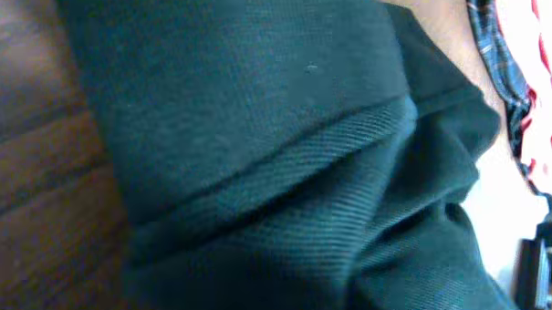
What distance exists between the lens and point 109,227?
0.079 m

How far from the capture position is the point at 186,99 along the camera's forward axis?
6.5cm

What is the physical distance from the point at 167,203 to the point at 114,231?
0.027 meters

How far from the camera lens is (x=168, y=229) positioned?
65 mm

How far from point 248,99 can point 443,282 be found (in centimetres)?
7.4

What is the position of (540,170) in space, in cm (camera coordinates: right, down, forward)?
(38.9, 2.3, 43.2)

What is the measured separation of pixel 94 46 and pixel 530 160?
20.94 inches

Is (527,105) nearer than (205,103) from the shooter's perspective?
No

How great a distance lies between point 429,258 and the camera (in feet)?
0.278

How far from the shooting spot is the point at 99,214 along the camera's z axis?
3.05 inches

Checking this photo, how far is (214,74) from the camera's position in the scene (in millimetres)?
66

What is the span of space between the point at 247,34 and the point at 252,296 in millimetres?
60

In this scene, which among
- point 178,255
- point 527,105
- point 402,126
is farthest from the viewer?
point 527,105

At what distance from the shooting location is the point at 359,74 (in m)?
0.079

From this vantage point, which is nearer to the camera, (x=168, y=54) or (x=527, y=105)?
(x=168, y=54)

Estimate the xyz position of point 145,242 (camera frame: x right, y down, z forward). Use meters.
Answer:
(-0.029, 0.019, 0.066)

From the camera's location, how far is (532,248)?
0.401 meters

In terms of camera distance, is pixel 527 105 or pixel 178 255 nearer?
pixel 178 255

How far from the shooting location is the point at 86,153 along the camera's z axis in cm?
7.6

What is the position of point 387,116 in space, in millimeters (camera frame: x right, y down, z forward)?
(31, -11, 81)

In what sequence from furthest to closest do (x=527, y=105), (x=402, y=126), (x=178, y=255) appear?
(x=527, y=105), (x=402, y=126), (x=178, y=255)

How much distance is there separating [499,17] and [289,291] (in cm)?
38.5

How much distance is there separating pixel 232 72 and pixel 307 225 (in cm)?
3.8
